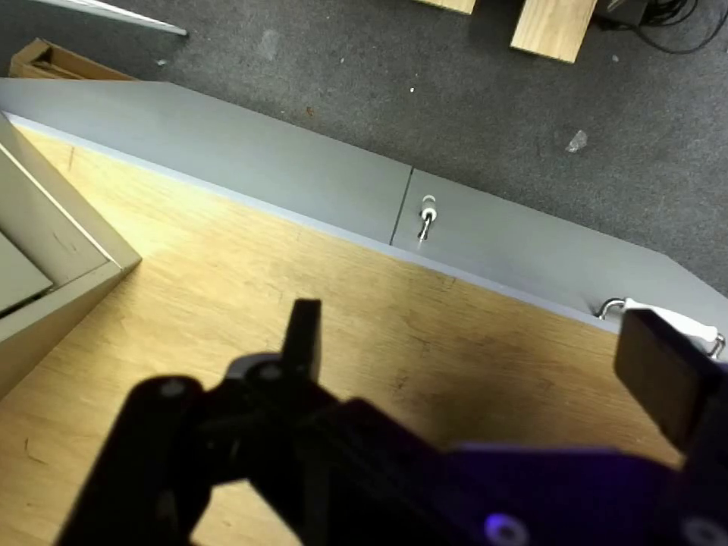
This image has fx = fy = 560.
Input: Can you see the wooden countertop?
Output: yes
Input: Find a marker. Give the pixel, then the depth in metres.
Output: This image doesn't seem to have a marker in it.
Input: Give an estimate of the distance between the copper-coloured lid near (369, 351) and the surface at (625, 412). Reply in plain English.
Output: This image doesn't seem to have a copper-coloured lid in it.
